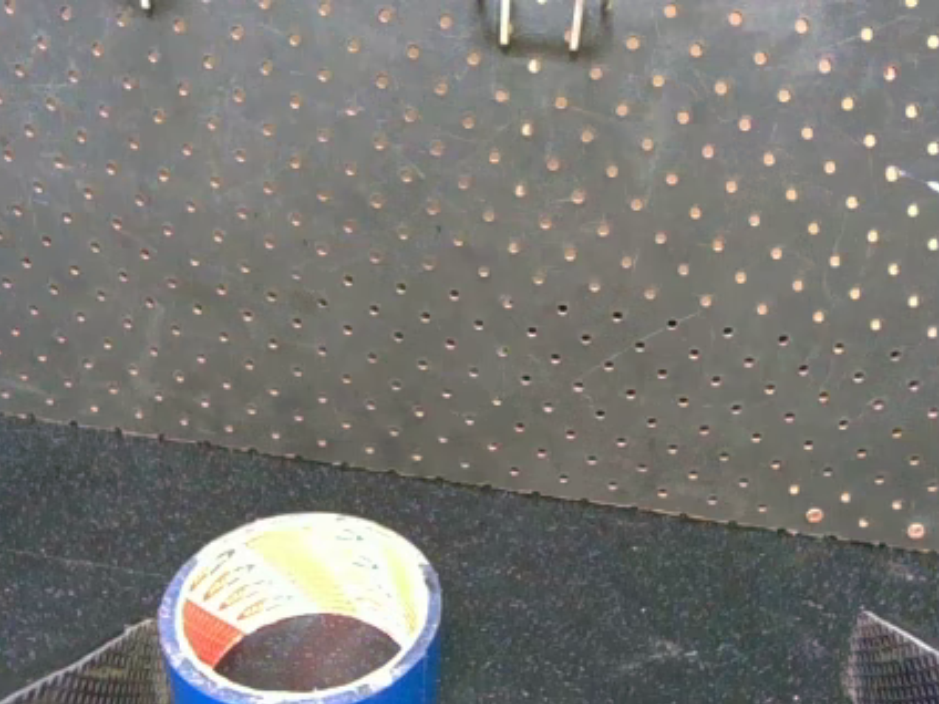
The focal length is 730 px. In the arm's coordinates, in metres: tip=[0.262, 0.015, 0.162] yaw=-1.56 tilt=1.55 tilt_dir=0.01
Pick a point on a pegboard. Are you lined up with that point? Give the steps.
Pegboard: pixel (692, 288)
Where the gripper would land if it went straight down: below the picture
Gap right in the picture ~ 0.082 m
Gap up in the picture ~ 0.241 m
Picture right, in the arm's axes = (cos(yaw), sin(yaw)) = (cos(-1.56), sin(-1.56)) = (0.011, -1.000)
Picture up, in the arm's axes = (-sin(yaw), cos(yaw)) = (1.000, 0.011)
Move = gap right * picture right + gap up * picture up = 0.082 * (0.011, -1.000) + 0.241 * (1.000, 0.011) = (0.242, -0.079) m
Target = tip + move = (0.262, 0.015) + (0.242, -0.079) = (0.504, -0.064) m
Distance to move = sqrt(0.242**2 + (-0.079)**2) = 0.255 m
Lined up (within 0.02 m)? 0.255 >= 0.02, so no
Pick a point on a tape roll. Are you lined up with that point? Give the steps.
Tape roll: pixel (302, 663)
Where the gripper would land if it went straight down: below the picture
Gap right in the picture ~ -0.067 m
Gap up in the picture ~ 0.121 m
Picture right, in the arm's axes = (cos(yaw), sin(yaw)) = (cos(-1.56), sin(-1.56)) = (0.011, -1.000)
Picture up, in the arm's axes = (-sin(yaw), cos(yaw)) = (1.000, 0.011)
Move = gap right * picture right + gap up * picture up = -0.067 * (0.011, -1.000) + 0.121 * (1.000, 0.011) = (0.120, 0.068) m
Target = tip + move = (0.262, 0.015) + (0.120, 0.068) = (0.382, 0.083) m
Distance to move = sqrt(0.120**2 + 0.068**2) = 0.138 m
Lined up (within 0.02 m)? 0.138 >= 0.02, so no
